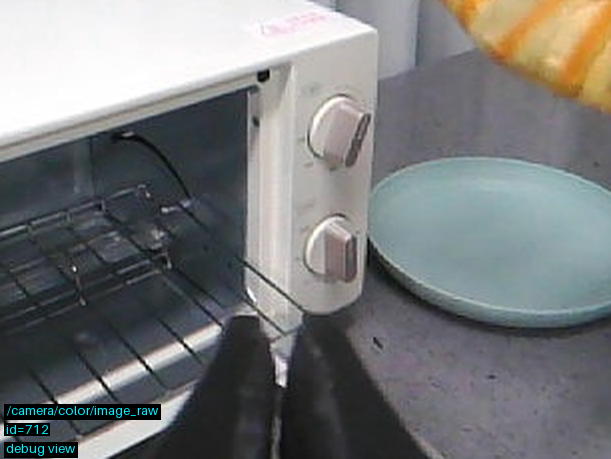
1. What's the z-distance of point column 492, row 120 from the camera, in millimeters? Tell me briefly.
Roughly 884 millimetres from the viewpoint.
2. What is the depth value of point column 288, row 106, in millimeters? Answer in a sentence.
I'd estimate 501 millimetres.
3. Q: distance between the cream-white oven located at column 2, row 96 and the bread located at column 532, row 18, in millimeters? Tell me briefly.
roughly 245 millimetres
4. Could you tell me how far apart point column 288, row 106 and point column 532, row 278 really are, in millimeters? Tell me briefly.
roughly 252 millimetres
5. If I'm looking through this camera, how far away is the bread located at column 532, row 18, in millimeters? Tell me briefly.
459 millimetres or so.
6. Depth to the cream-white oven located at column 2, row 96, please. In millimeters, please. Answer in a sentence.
It's 423 millimetres away.
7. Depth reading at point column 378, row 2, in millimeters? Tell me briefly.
About 925 millimetres from the camera.
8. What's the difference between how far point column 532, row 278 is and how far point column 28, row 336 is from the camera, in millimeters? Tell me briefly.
Around 125 millimetres deeper.
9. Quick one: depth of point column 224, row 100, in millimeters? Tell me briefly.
Somewhere near 534 millimetres.
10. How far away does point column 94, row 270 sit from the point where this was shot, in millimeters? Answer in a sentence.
I'd say 601 millimetres.
